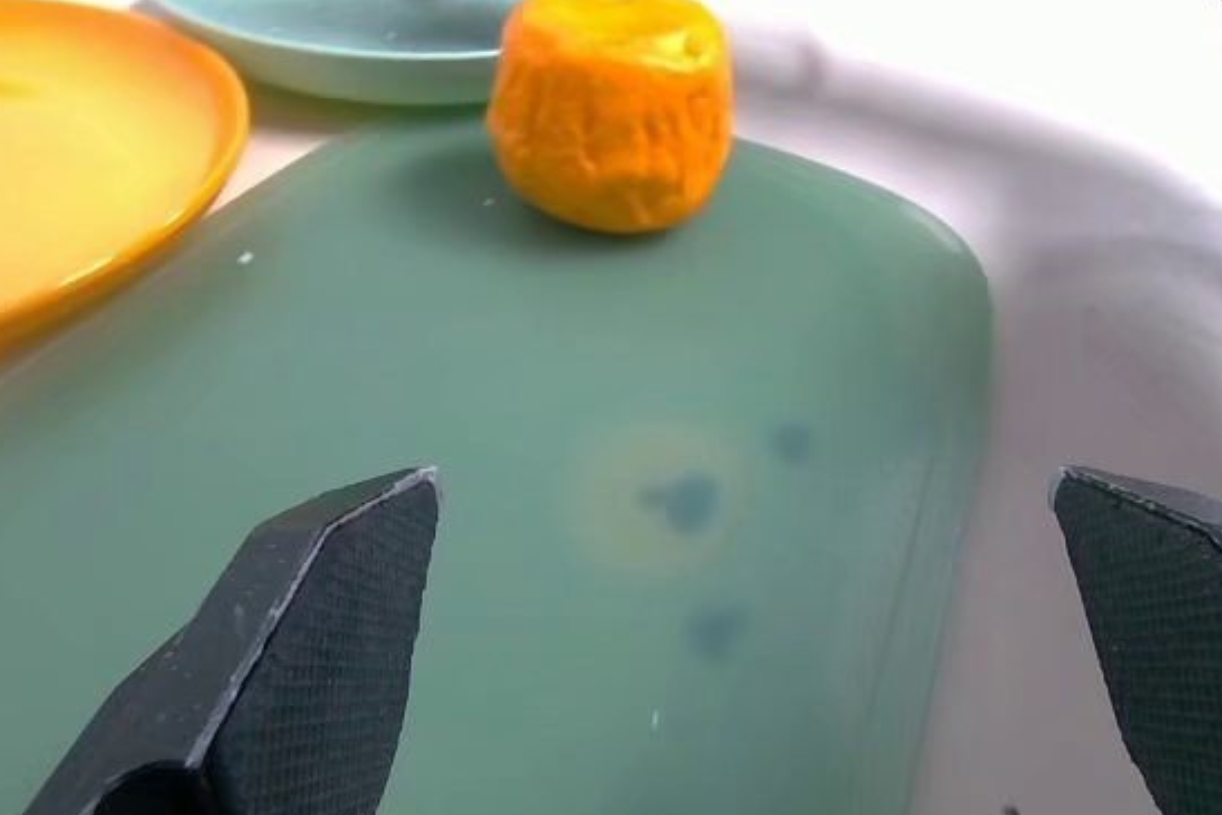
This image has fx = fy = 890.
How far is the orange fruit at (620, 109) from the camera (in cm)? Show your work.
Actual size: about 6.6 cm
Edges: (490, 101), (731, 116)
Size in pixels = sqrt((731 - 490)^2 + (116 - 101)^2) = 241 px
Distance = focal length * actual size / size in pixels = 890 * 6.6 / 241 = 24.4 cm
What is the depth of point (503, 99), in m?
0.238
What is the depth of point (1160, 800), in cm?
8.2
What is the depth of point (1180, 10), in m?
0.464
